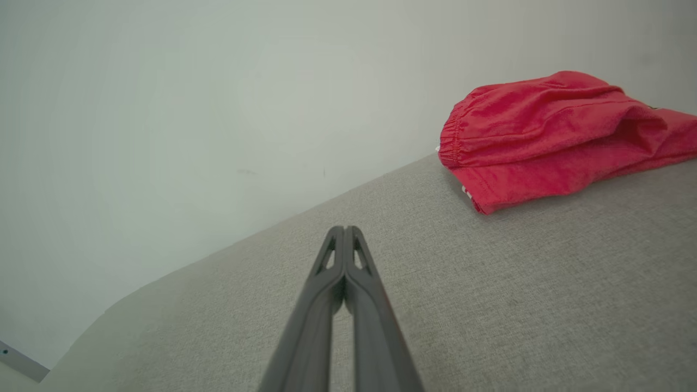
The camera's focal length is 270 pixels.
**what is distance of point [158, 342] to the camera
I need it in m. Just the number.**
0.345

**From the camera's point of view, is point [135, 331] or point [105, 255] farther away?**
point [105, 255]

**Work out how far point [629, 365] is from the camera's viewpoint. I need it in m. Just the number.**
0.129

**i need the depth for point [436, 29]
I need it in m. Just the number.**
0.505

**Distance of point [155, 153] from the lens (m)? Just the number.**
0.608

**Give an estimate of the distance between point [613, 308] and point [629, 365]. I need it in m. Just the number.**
0.032

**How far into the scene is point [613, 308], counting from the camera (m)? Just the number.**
0.151

